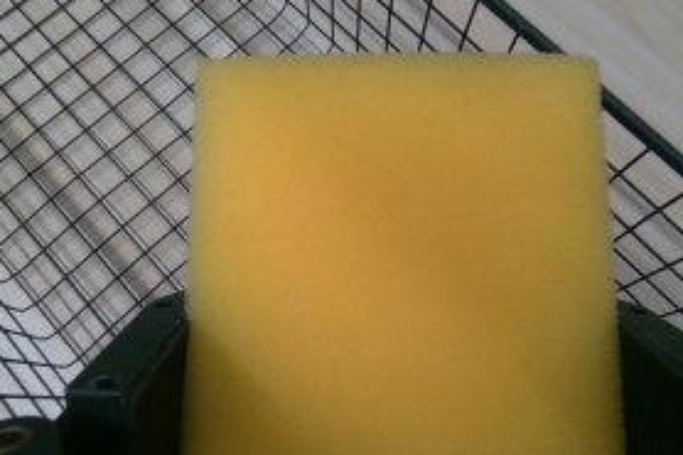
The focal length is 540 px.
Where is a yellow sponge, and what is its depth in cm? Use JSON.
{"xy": [401, 424], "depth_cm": 7.6}
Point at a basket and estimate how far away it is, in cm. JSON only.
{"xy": [8, 94], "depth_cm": 20.1}
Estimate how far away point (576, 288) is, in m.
0.08
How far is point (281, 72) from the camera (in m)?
0.08
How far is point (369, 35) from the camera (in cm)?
20.3
